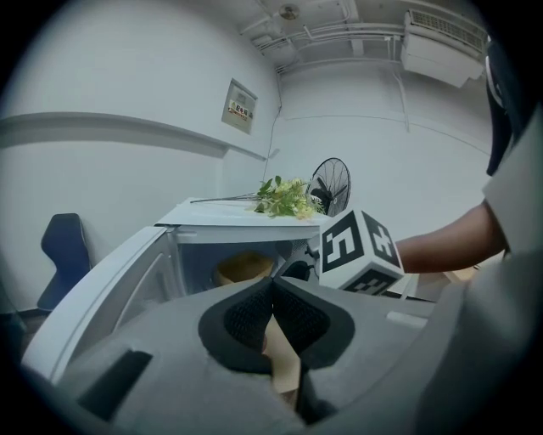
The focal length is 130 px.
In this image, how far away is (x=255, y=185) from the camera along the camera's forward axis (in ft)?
5.777

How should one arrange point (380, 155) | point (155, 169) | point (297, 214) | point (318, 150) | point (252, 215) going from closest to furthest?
point (252, 215) < point (297, 214) < point (155, 169) < point (380, 155) < point (318, 150)

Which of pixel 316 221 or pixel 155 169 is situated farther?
pixel 155 169

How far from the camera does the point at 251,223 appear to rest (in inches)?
8.73

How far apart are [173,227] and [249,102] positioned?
5.796 feet

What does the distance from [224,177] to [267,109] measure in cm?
116.1

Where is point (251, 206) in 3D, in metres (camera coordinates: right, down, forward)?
(-0.051, -0.022, 0.327)

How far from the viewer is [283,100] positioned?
5.202 ft

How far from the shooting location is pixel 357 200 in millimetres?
1314

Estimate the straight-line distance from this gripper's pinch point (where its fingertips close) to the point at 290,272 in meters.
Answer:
0.117

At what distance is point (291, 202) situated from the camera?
1.038ft

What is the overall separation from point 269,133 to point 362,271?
2001 millimetres

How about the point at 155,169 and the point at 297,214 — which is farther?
the point at 155,169

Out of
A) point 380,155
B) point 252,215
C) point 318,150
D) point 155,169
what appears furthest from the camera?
point 318,150

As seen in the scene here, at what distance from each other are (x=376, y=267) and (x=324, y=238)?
0.223 ft

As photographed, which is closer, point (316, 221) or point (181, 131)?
point (316, 221)

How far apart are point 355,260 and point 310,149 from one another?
1729 millimetres

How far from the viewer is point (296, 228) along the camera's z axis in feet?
0.829

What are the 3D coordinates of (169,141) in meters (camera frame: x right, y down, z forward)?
(-0.863, -0.617, 0.827)

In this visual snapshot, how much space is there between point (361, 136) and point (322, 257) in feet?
5.714

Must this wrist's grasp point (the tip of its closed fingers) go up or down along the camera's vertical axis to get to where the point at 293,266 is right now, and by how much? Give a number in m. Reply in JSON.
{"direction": "down", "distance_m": 0.037}

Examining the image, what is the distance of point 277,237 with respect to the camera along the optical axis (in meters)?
0.240

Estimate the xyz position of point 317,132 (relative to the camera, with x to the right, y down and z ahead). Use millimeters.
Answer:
(596, -1062, 1438)

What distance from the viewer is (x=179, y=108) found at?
696mm

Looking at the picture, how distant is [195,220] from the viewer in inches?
7.31

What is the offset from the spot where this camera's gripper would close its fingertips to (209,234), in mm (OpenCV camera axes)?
(-104, -23, 76)

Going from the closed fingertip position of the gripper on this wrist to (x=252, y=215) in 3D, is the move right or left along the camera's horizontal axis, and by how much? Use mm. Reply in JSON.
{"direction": "left", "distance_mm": 48}
